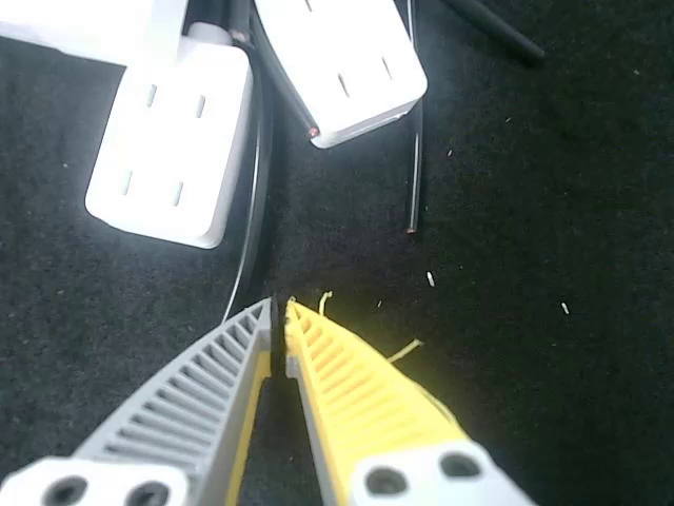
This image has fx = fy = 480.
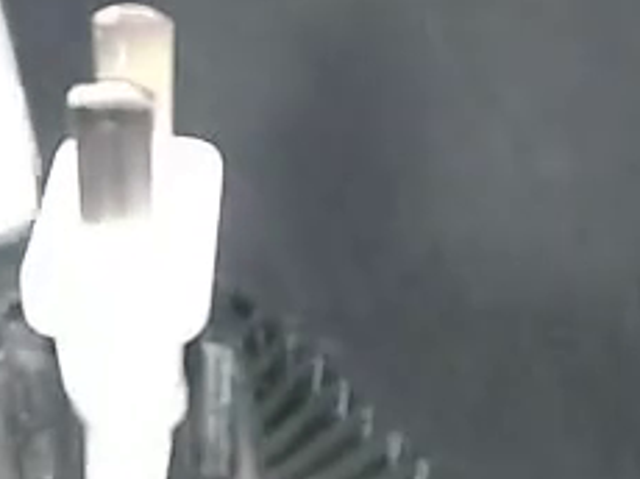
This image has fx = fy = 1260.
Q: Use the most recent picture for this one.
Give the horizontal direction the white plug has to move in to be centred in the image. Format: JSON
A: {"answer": "right"}
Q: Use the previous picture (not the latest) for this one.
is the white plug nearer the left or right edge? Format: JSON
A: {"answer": "left"}
